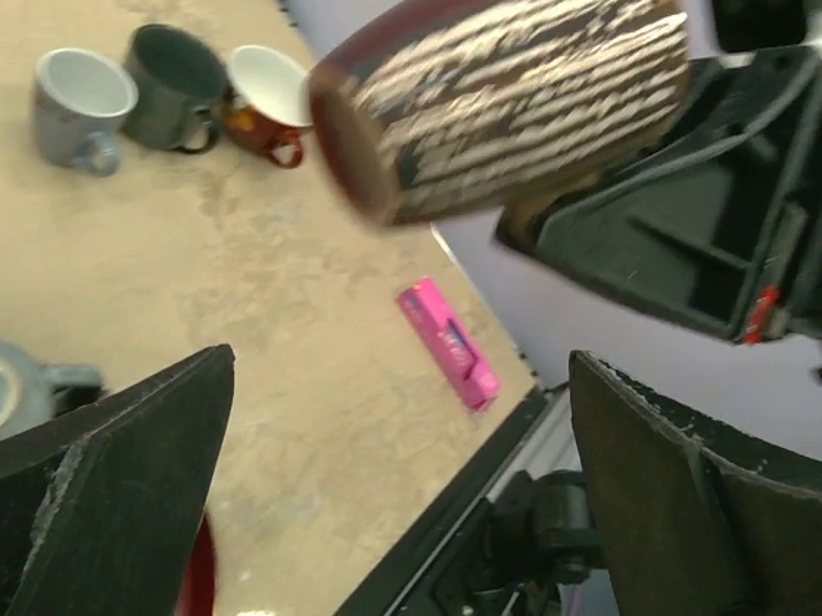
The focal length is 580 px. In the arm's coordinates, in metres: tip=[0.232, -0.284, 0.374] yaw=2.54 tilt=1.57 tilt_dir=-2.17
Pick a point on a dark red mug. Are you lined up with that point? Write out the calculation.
Dark red mug: pixel (531, 71)
Spot straight below the gripper: (66, 607)
Offset right in the picture ≈ -0.014 m, ignoring height (the point only appears right of the landing spot because of the viewpoint)
Offset up in the picture ≈ 0.036 m
Picture right, in the arm's axes = (cos(yaw), sin(yaw)) = (cos(2.54), sin(2.54)) = (-0.824, 0.566)
Picture up, in the arm's axes = (-sin(yaw), cos(yaw)) = (-0.566, -0.824)
Move = offset right × picture right + offset up × picture up = -0.014 × (-0.824, 0.566) + 0.036 × (-0.566, -0.824) = (-0.009, -0.038) m
Goal = tip + move = (0.232, -0.284) + (-0.009, -0.038) = (0.223, -0.322) m
Length of the move = √((-0.009)² + (-0.038)²) = 0.039 m
Lined up (within 0.02 m)? 0.039 ≥ 0.02, so no
